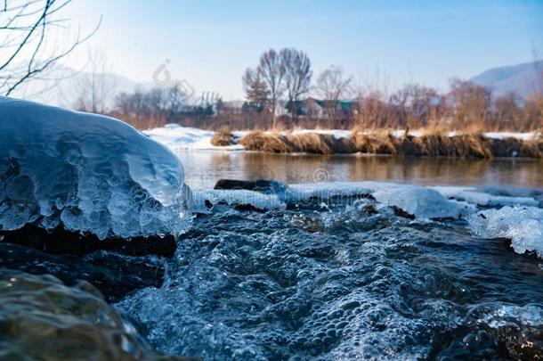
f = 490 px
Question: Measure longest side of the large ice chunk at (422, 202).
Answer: 0.56 meters.

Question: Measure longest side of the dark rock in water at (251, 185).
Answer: 0.44 meters.

